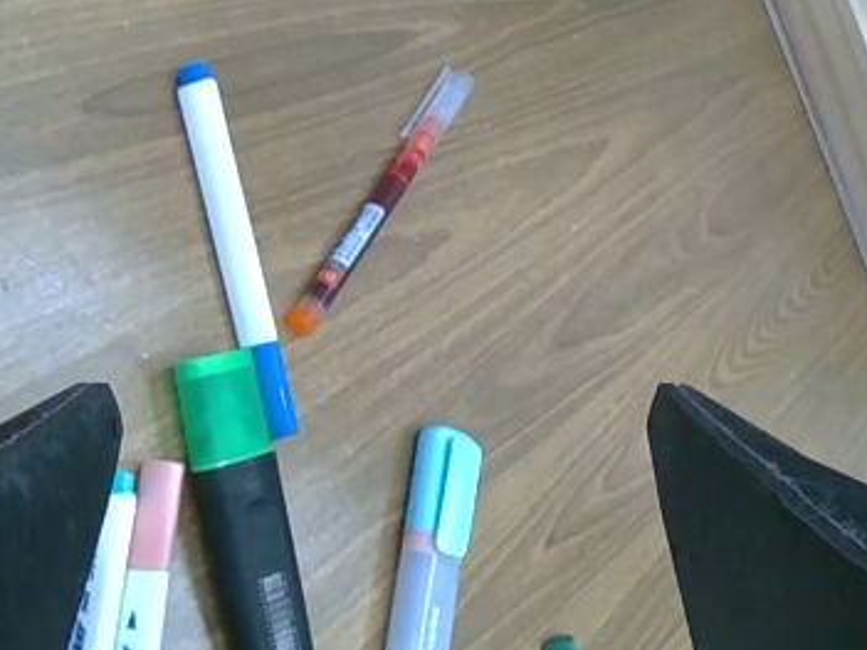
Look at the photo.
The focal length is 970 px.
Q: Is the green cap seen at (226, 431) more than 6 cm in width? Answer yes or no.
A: No.
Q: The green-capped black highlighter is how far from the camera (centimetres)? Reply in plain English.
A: 28.3 cm from the camera.
